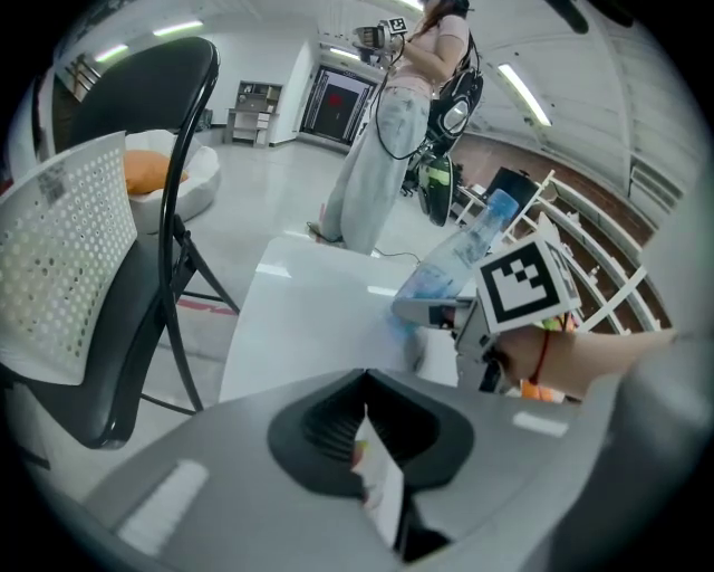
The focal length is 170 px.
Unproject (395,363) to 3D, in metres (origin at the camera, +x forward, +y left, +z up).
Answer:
(0.223, -0.047, -0.111)

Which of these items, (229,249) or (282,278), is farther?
(229,249)

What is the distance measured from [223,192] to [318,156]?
269.4 centimetres

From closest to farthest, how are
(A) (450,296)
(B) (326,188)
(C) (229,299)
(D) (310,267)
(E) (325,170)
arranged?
(A) (450,296), (D) (310,267), (C) (229,299), (B) (326,188), (E) (325,170)

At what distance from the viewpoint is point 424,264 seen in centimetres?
21.0

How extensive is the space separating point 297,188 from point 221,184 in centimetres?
75.6

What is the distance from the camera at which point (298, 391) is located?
7.5 centimetres

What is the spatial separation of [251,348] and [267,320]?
4.0cm

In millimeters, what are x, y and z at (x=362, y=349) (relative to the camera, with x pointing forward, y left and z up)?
(220, 0, -86)

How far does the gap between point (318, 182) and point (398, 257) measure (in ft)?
4.806

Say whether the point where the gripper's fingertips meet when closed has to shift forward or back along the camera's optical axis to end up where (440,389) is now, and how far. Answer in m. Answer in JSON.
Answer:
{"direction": "back", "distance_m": 0.034}

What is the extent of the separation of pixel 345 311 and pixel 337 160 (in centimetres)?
421.8

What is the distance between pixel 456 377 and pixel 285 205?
1.536 meters

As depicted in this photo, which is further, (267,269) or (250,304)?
(267,269)

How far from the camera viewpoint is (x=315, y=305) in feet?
0.773

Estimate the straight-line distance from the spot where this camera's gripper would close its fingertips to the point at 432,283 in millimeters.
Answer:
128

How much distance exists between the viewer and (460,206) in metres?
3.829

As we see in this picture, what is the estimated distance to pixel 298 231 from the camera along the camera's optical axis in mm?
1068

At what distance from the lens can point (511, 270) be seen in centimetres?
10.5

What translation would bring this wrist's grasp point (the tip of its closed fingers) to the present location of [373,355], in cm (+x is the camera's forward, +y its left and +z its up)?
(10.9, -0.7, -4.2)

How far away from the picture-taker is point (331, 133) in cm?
479.9

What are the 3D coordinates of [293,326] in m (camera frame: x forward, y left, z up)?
(0.203, 0.087, -0.053)

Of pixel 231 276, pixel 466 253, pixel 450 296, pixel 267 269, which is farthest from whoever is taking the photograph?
pixel 231 276

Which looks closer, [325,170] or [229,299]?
[229,299]

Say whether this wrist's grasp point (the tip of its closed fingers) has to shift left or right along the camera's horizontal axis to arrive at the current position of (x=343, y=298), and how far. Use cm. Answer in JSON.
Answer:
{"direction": "left", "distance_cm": 3.8}

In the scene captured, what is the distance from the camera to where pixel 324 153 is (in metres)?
3.480

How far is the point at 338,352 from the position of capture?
204 mm
